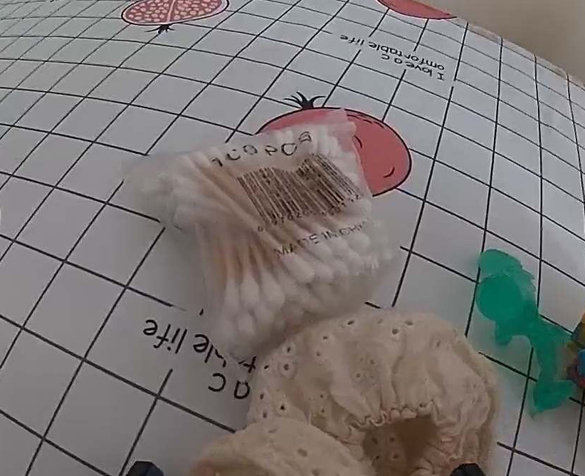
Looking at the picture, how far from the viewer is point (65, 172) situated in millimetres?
171

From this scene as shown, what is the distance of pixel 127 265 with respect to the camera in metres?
0.146

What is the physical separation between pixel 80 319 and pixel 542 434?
0.543 ft

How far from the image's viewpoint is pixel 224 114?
7.75 inches

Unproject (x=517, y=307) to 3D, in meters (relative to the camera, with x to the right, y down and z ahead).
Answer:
(0.072, 0.019, 0.127)

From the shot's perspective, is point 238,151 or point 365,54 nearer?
point 238,151

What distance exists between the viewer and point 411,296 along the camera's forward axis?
150mm

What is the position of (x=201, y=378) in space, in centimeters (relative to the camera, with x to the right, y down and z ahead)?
(-2.8, 4.2, 12.6)

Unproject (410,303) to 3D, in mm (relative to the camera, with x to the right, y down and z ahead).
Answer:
(41, 22, 148)

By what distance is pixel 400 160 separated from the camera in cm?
19.0

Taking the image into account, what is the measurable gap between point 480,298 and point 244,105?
0.447 feet

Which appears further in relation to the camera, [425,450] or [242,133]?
[242,133]

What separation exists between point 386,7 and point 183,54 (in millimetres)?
157

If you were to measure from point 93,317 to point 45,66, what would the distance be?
0.596 feet

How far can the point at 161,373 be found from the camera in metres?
0.125

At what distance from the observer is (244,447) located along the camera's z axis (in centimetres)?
8.1

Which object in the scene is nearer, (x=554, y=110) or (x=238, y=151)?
(x=238, y=151)

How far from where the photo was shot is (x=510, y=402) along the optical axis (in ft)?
0.427

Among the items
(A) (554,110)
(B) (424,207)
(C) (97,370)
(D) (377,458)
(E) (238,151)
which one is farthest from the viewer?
(A) (554,110)

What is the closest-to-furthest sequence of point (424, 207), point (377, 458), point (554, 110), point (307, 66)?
point (377, 458), point (424, 207), point (307, 66), point (554, 110)

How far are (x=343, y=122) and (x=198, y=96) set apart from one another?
0.228ft

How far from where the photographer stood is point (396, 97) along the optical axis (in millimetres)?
219

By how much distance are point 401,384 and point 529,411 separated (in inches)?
2.63
